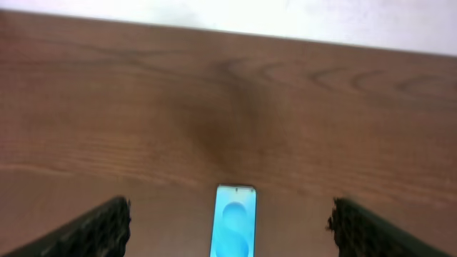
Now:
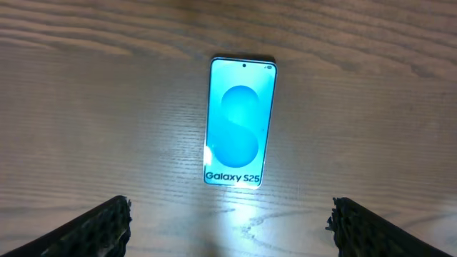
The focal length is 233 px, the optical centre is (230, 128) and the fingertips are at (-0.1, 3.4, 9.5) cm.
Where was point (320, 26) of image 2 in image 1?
[279, 169]
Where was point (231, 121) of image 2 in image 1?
[228, 228]
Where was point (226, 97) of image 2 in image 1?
[225, 211]
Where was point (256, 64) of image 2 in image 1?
[244, 188]
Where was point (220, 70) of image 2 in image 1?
[222, 193]
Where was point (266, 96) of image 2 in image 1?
[252, 210]
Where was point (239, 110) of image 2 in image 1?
[234, 219]
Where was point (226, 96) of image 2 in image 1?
[225, 210]
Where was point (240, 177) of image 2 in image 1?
out of view
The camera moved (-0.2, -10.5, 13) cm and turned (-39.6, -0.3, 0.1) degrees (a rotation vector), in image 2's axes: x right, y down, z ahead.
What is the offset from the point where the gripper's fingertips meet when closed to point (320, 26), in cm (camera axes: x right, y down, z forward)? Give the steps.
Match in image 1: (279, 169)
Lens distortion: small
With the camera's turn undone = (279, 169) rotated by (39.6, 0.3, -0.1) degrees = (287, -5)
Parallax in x = 287 - 320 = -33 px
Pixels from centre = 287 - 230 = 57 px
Depth = (focal length × move right - pixels from centre × move ahead) / parallax = (233 × (-0.2) - 57 × 13) / (-33) = (-46.6 - 741) / (-33) = -787.6 / (-33) = 23.9 cm
Right of the camera ≈ 9.3 cm
Down from the camera ≈ -10.6 cm
Offset = (right, down, depth) - fingertips = (9.3, -10.6, 23.9) - (-0.1, 3.4, 9.5) = (9.4, -14.0, 14.4) cm
Between the fingers? no
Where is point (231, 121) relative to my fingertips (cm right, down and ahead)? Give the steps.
Match in image 1: (228, 228)
Lens distortion: small
With the camera's turn undone = (228, 228) rotated by (39.6, 0.3, -0.1) degrees = (229, 60)
Parallax in y = 60 - 121 = -61 px
Pixels from centre = 60 - 128 = -68 px
Depth = (focal length × move down - pixels from centre × move ahead) / parallax = (233 × (-10.5) - (-68) × 13) / (-61) = (-2446.5 - (-884)) / (-61) = -1562.5 / (-61) = 25.6 cm
Right of the camera = (x - centre x) × depth / focal length = (231 - 230) × 25.6 / 233 = 0.1 cm
Down from the camera = (y - centre y) × depth / focal length = (121 - 128) × 25.6 / 233 = -0.8 cm
Offset = (right, down, depth) - fingertips = (0.1, -0.8, 25.6) - (-0.1, 3.4, 9.5) = (0.2, -4.2, 16.1) cm
Between the fingers? no
